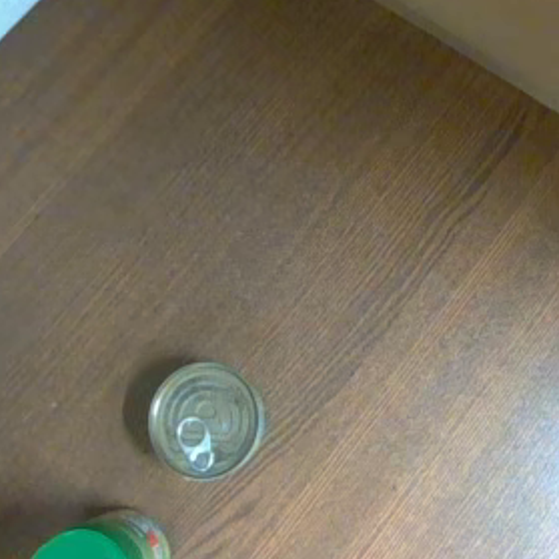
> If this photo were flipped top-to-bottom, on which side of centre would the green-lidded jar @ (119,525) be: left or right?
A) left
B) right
A
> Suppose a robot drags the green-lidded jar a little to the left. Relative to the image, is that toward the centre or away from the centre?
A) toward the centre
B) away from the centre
B
